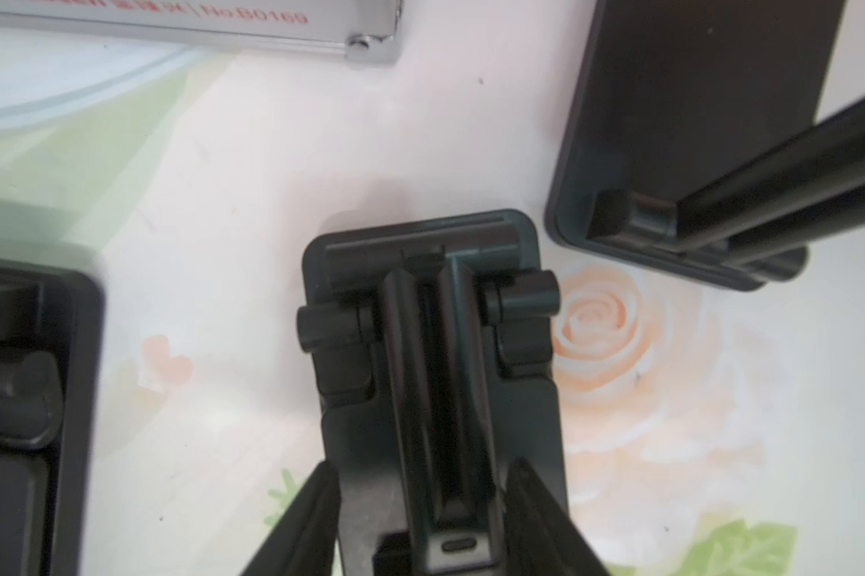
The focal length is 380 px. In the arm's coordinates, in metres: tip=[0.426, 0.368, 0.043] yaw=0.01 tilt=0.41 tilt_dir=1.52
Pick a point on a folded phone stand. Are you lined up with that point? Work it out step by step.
Folded phone stand: at (435, 401)
Going straight down, the gripper lands at: (424, 473)
Offset right in the image ≈ 0.002 m
Offset up in the image ≈ 0.018 m
Image right, in the arm's axes = (cos(yaw), sin(yaw)) = (cos(0.01), sin(0.01)) = (1.000, 0.010)
Image up, in the arm's axes = (-sin(yaw), cos(yaw)) = (-0.010, 1.000)
Move = offset right * image right + offset up * image up = 0.002 * (1.000, 0.010) + 0.018 * (-0.010, 1.000) = (0.002, 0.018) m
New position = tip + move = (0.426, 0.368) + (0.002, 0.018) = (0.428, 0.386) m
Distance to move = sqrt(0.002^2 + 0.018^2) = 0.018 m
Lined up (within 0.02 m)? 0.018 < 0.02, so yes
